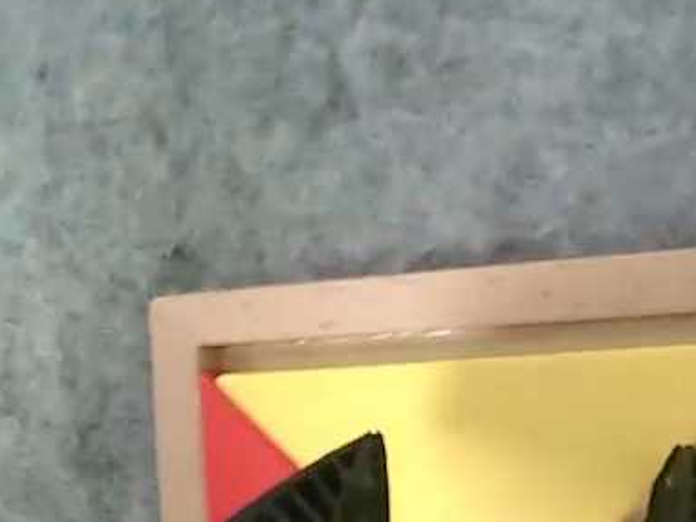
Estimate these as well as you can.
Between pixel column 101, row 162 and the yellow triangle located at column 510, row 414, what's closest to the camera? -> Closer: the yellow triangle located at column 510, row 414
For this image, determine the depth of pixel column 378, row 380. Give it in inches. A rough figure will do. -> Its depth is about 6 in.
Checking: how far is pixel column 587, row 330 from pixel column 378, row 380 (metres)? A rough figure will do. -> Looks like 0.04 m.
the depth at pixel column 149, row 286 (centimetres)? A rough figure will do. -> Close to 17 cm.
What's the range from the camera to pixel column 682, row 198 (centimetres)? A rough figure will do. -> Estimated at 13 cm.
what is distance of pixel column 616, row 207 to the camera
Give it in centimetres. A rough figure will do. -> Roughly 14 cm.
